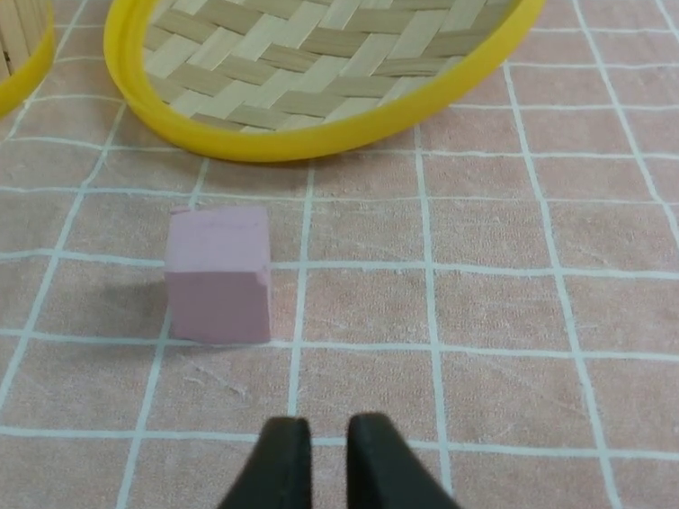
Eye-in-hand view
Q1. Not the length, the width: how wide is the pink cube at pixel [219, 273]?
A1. approx. 3 cm

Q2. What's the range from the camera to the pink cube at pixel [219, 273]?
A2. approx. 27 cm

